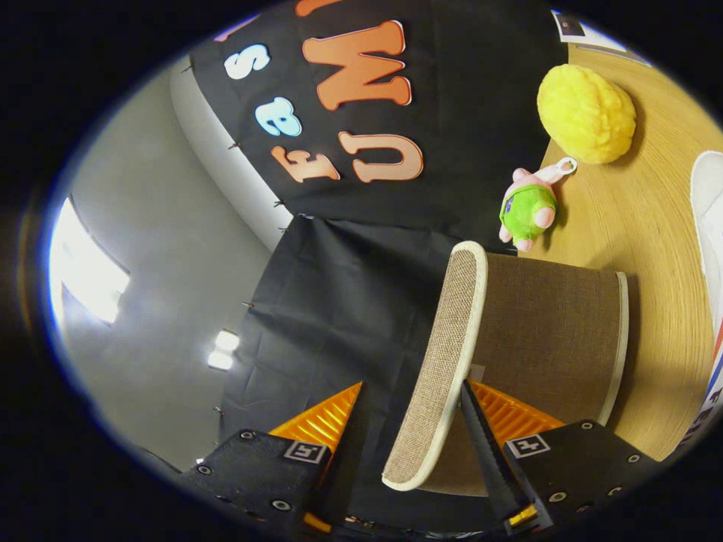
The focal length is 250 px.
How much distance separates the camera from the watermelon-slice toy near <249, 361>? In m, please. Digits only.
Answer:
no watermelon-slice toy in this image
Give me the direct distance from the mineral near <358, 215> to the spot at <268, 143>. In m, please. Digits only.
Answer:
not in this picture
Locate the black cloth wall with one point.
Answer:
<346, 301>
